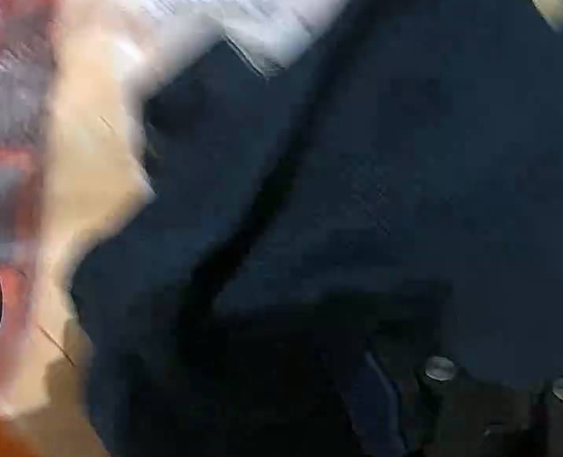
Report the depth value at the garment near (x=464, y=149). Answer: Around 13.2 cm.
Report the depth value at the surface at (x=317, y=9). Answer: Around 18.3 cm.
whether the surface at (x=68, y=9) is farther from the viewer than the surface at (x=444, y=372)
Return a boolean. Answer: True
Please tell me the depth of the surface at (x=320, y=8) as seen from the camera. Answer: Around 18.2 cm.
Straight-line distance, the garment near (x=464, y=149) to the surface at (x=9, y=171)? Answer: Around 17.1 cm.
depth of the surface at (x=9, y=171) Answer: Around 17.5 cm.
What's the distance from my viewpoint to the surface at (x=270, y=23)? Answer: Around 18.3 cm.
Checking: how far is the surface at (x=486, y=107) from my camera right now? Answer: Around 13.5 cm.
